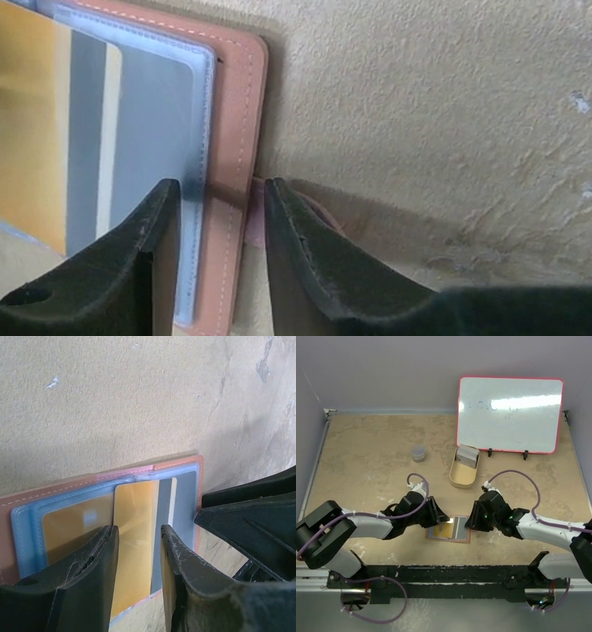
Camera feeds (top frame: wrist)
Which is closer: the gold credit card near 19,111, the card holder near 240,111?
The card holder, by the look of it.
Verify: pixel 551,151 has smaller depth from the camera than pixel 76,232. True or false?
true
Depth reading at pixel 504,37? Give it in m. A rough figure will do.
I'd estimate 0.12 meters.
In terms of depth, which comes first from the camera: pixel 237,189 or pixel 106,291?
Pretty sure it's pixel 106,291.
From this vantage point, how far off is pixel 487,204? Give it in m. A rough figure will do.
It's roughly 0.13 meters from the lens.
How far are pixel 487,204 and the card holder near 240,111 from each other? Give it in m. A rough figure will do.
About 0.06 meters, straight-line.
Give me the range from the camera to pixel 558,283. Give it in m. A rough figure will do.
I'd estimate 0.13 meters.
